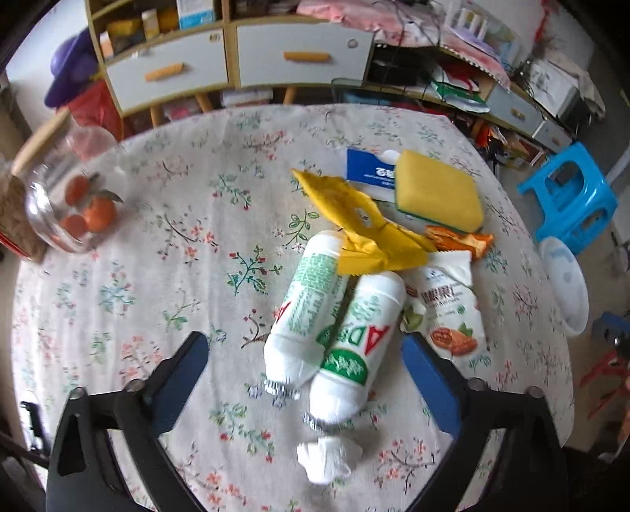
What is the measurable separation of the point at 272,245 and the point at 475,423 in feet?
0.613

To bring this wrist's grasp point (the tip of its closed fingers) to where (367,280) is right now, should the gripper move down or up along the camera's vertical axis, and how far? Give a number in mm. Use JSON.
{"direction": "up", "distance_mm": 24}

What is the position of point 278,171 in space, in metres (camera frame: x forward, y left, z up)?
(0.239, 0.031, 0.099)

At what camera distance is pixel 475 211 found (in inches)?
7.32

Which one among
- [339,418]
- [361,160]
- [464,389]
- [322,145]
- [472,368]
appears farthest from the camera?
[322,145]

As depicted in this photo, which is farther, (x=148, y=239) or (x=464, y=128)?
(x=464, y=128)

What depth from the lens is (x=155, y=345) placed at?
0.156m

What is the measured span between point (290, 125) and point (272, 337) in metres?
0.260

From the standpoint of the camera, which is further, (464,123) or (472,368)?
(464,123)

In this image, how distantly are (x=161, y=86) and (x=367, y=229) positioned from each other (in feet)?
2.513

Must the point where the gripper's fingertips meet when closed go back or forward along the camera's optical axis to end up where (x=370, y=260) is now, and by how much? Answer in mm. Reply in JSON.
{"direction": "forward", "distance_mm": 28}

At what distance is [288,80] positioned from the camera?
1.869 ft

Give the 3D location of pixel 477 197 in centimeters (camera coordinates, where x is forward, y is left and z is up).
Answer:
(19.1, -16.9, 6.8)

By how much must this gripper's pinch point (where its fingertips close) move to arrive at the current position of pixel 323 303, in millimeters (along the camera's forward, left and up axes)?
(23, -10, 10)

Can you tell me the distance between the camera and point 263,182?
0.230 meters

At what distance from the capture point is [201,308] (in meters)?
0.173

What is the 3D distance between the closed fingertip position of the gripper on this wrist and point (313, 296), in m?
0.027

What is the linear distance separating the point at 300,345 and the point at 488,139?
1.208m

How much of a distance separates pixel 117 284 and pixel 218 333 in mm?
113

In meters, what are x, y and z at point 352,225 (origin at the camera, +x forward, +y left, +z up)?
(0.171, -0.032, 0.029)

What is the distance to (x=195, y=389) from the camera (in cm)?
14.7

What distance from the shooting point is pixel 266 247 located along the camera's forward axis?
202mm

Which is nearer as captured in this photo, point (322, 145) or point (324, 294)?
point (324, 294)

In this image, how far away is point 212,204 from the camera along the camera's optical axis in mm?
212

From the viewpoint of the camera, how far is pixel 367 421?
0.498 feet

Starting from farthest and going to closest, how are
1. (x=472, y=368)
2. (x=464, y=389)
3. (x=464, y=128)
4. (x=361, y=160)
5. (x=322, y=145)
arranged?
1. (x=464, y=128)
2. (x=322, y=145)
3. (x=361, y=160)
4. (x=472, y=368)
5. (x=464, y=389)

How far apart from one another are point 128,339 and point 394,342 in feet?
0.726
